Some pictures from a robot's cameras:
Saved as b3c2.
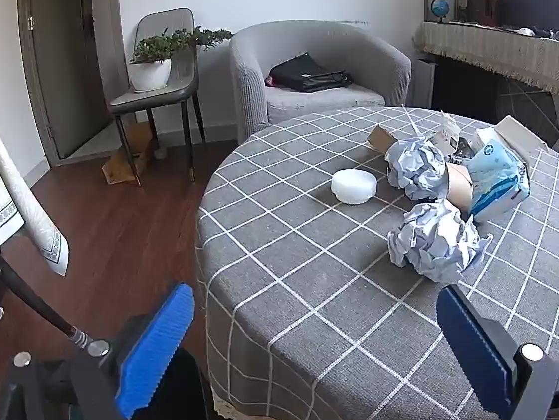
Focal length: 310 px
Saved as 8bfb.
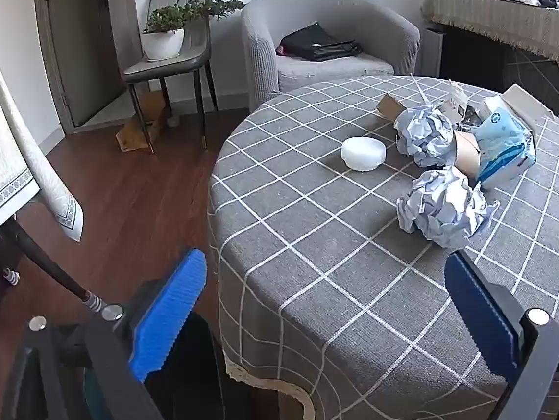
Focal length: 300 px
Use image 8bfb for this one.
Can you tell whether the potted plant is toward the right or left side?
left
